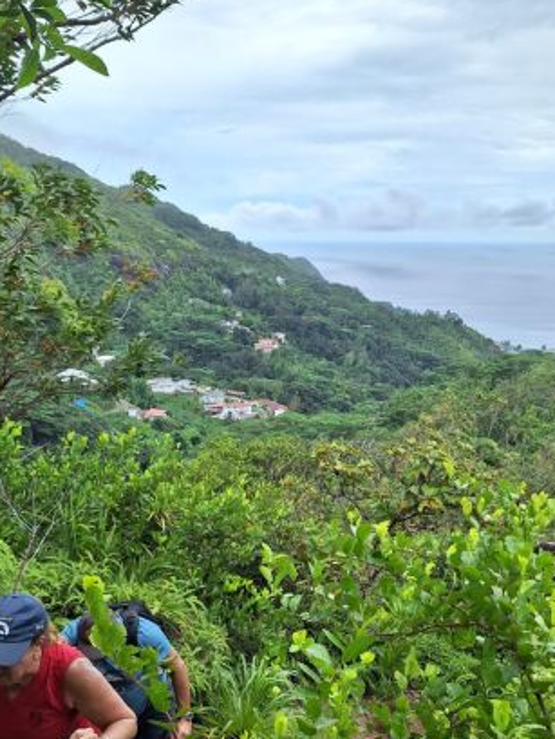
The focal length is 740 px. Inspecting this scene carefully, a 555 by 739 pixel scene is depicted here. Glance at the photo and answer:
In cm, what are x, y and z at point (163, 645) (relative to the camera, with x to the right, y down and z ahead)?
(-53, 129, 332)

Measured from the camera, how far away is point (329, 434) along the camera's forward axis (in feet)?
187

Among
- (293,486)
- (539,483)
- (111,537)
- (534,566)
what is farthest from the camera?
(539,483)

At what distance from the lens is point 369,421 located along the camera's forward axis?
63597 mm

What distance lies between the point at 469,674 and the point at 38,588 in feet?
10.6

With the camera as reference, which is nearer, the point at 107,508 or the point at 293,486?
the point at 107,508

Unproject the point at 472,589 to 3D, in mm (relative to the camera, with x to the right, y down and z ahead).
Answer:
(539, 611, 1990)

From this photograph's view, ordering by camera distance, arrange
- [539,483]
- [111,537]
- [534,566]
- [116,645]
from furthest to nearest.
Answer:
[539,483] > [111,537] > [534,566] > [116,645]

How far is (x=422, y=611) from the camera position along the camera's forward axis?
212 cm

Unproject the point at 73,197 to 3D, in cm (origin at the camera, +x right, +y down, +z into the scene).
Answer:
(-169, -140, 625)

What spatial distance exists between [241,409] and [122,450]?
2542 inches

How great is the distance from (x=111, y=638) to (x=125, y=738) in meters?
1.15

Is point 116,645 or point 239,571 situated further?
point 239,571

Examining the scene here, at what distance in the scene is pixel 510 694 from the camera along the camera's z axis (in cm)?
214

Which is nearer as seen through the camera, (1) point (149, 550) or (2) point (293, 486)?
(1) point (149, 550)

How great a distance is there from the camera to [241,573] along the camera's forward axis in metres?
6.04

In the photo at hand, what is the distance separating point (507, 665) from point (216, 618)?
3.75 metres

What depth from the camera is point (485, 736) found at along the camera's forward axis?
2141 millimetres

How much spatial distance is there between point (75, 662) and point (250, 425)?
59.6 meters

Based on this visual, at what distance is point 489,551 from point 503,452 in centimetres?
3694

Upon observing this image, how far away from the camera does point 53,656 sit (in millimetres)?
2775

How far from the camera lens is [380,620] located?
7.38 ft

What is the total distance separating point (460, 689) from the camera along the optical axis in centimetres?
217
